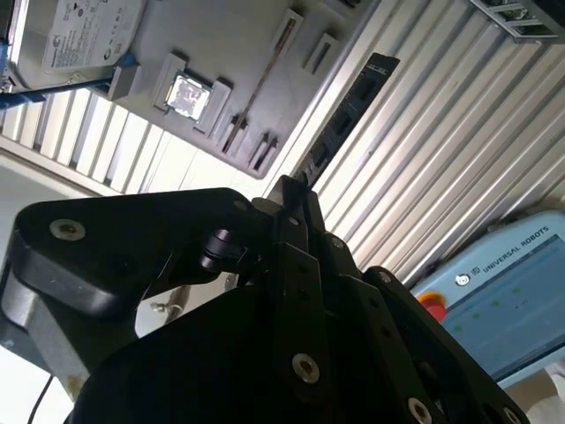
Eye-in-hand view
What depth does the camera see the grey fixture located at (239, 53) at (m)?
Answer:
0.321 metres.
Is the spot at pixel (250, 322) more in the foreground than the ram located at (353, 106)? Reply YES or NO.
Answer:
YES.
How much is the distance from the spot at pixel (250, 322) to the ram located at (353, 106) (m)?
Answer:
0.098 metres.
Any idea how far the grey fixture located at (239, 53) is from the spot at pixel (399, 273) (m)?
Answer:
0.316 metres.
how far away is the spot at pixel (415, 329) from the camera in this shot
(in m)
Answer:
0.098 metres.
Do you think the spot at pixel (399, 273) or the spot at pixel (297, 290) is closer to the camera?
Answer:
The spot at pixel (297, 290).
